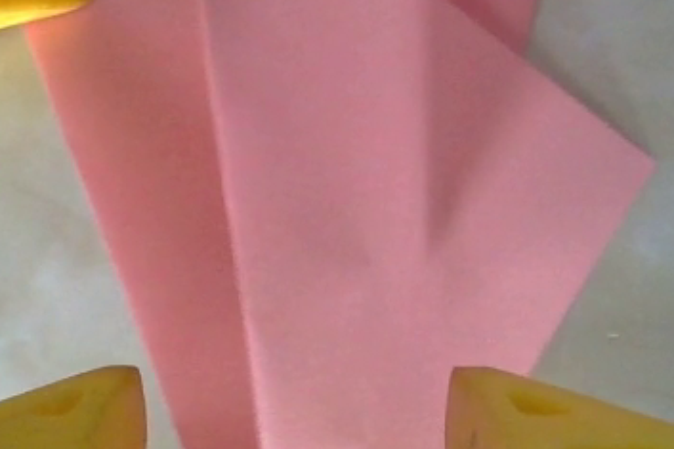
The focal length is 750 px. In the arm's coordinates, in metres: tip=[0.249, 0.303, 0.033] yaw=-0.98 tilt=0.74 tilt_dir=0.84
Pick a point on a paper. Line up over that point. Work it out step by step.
Paper: pixel (354, 203)
Spot straight below the gripper: (330, 389)
Error right in the picture ≈ 0.005 m
Error up in the picture ≈ 0.028 m
Picture right, in the arm's axes = (cos(yaw), sin(yaw)) = (cos(-0.98), sin(-0.98)) = (0.557, -0.830)
Picture up, in the arm's axes = (-sin(yaw), cos(yaw)) = (0.830, 0.557)
Move = error right × picture right + error up × picture up = 0.005 × (0.557, -0.830) + 0.028 × (0.830, 0.557) = (0.026, 0.011) m
New position = tip + move = (0.249, 0.303) + (0.026, 0.011) = (0.275, 0.314) m
Length of the move = √(0.026² + 0.011²) = 0.028 m
Lined up already (within 0.02 m)? 0.028 ≥ 0.02, so no
